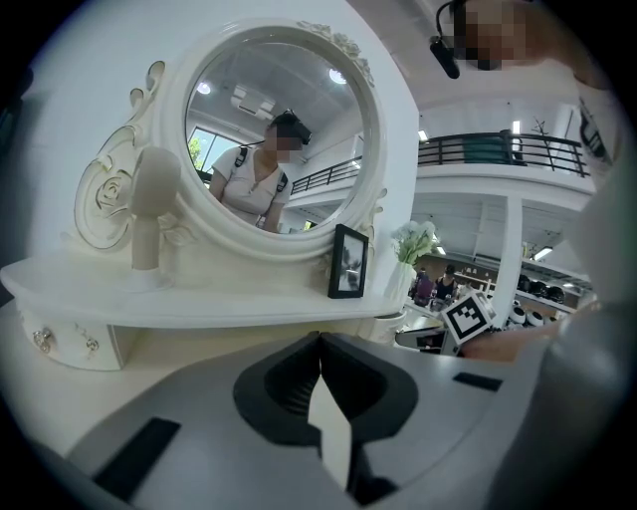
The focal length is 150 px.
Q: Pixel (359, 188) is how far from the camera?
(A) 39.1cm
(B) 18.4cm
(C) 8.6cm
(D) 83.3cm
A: (A) 39.1cm
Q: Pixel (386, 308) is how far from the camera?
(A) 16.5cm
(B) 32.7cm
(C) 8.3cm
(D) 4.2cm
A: (B) 32.7cm
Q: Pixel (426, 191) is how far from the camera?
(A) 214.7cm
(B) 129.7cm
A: (A) 214.7cm
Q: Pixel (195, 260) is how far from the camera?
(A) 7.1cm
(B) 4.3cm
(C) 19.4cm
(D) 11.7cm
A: (C) 19.4cm
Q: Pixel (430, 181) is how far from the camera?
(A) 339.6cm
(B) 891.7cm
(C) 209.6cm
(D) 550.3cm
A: (C) 209.6cm
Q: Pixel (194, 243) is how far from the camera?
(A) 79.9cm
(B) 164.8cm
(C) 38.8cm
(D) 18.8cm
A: (D) 18.8cm
